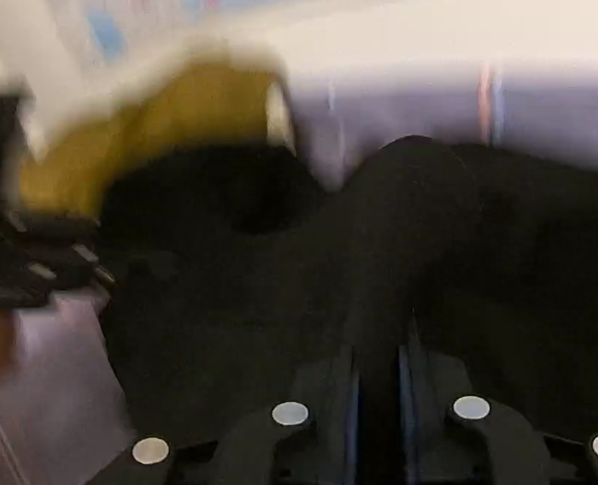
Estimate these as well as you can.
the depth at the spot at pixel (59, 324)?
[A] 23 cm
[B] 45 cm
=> B
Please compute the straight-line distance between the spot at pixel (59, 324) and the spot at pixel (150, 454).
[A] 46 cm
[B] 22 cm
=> A
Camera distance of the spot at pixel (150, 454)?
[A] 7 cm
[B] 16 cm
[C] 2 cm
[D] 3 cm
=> A
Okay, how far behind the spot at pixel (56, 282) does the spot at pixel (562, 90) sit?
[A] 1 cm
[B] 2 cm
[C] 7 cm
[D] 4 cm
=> C
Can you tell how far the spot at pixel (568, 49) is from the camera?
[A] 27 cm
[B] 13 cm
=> A
